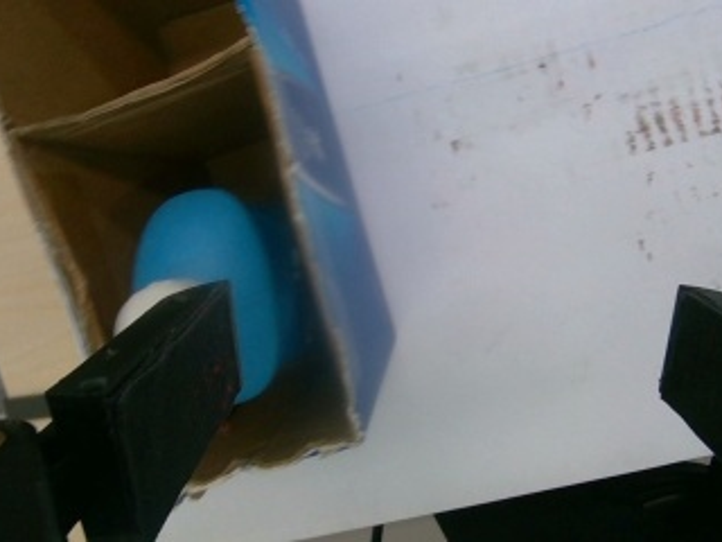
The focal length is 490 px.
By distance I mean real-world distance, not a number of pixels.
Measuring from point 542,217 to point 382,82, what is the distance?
144 millimetres

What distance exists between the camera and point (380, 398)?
36.6 centimetres

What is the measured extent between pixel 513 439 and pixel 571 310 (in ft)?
0.348

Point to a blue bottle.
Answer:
(213,272)

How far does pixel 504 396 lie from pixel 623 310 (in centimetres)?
10.6

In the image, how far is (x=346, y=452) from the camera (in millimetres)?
377

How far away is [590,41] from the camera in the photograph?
1.029ft

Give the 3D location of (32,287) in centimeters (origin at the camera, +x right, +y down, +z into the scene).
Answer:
(-24.3, 1.3, 38.3)

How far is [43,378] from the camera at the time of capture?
0.395m

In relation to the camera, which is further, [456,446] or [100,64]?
[456,446]

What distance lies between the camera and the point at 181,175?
0.310m

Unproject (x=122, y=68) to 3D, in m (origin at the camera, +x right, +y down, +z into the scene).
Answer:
(-0.128, -0.110, 0.276)

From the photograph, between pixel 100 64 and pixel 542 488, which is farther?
pixel 542 488

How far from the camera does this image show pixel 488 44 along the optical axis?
32.0 centimetres

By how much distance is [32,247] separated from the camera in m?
0.377

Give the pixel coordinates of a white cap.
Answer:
(145, 306)

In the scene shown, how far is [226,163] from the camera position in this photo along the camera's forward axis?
0.341 metres

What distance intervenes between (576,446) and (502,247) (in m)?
0.160
